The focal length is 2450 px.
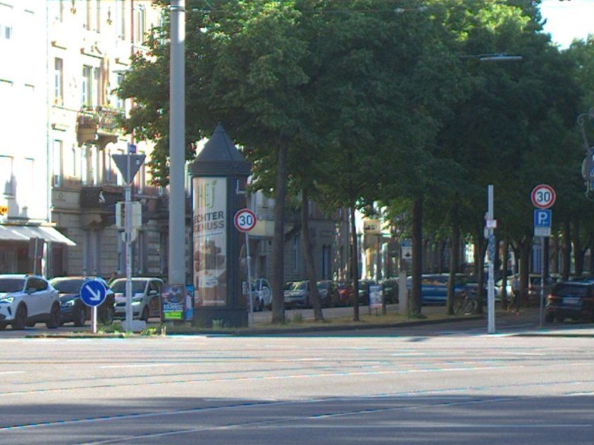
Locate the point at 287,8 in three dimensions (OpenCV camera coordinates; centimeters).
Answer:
(-25, -574, 6620)

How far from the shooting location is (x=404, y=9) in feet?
228

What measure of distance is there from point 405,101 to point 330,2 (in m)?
3.50

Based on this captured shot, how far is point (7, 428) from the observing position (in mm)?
19695

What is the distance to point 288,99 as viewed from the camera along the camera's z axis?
222ft

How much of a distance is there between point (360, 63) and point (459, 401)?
45.5 m

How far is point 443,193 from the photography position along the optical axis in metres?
80.0

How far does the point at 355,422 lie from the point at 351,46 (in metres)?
48.4

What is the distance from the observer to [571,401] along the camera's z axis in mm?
23641

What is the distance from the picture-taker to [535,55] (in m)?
79.7

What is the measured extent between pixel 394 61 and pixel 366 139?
12.8 feet

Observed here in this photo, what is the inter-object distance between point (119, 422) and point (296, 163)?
5547 centimetres

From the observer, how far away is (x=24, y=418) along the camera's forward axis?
2104cm

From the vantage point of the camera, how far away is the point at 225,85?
234 ft

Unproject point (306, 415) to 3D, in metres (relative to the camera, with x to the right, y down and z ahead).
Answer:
(0.08, 1.69, 21.58)

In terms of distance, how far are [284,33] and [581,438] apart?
1877 inches

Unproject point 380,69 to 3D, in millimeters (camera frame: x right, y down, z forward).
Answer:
(2344, -4268, 69098)

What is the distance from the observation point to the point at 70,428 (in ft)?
64.7
